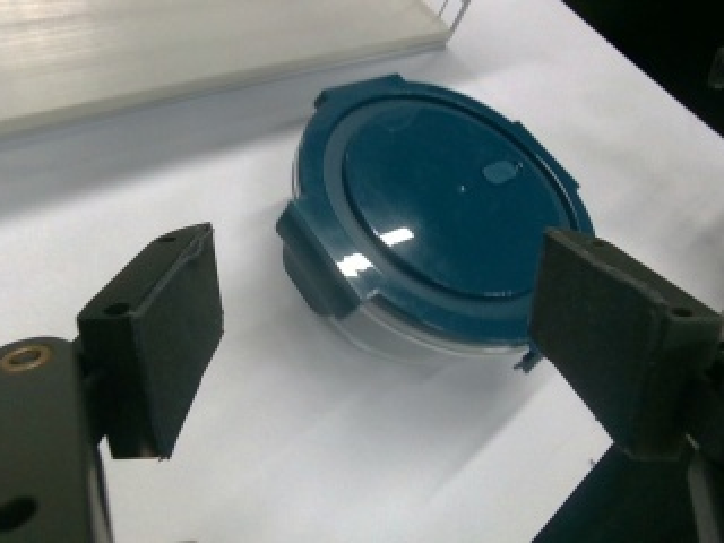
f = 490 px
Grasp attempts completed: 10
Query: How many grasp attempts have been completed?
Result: A total of 10 grasp attempts have been completed.
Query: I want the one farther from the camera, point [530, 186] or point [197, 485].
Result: point [530, 186]
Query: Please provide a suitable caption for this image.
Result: A lidded food container is positioned between the jaws of a gripper.
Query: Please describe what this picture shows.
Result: A round, clear container with a dark blue lid rests on a white surface between the two dark jaws of a gripper, with a pale, flat-sided object behind it.
